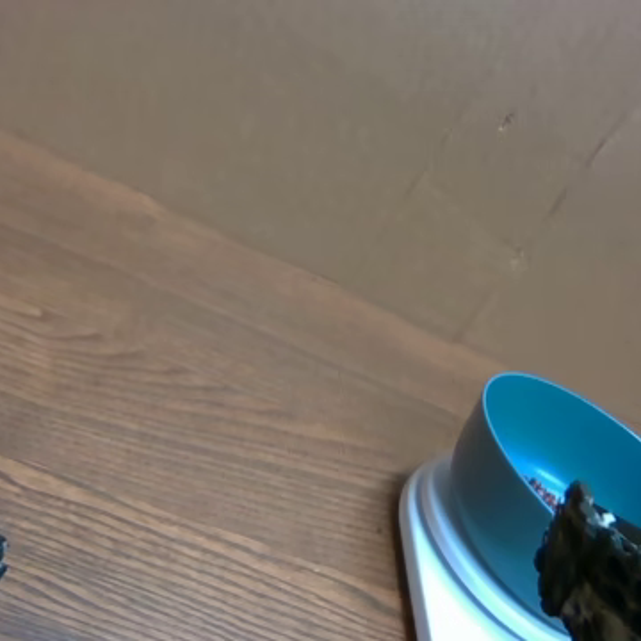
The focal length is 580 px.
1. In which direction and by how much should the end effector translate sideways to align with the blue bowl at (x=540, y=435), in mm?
181 right
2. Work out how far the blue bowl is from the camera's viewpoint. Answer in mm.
405
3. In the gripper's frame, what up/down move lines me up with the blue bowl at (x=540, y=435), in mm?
177 down
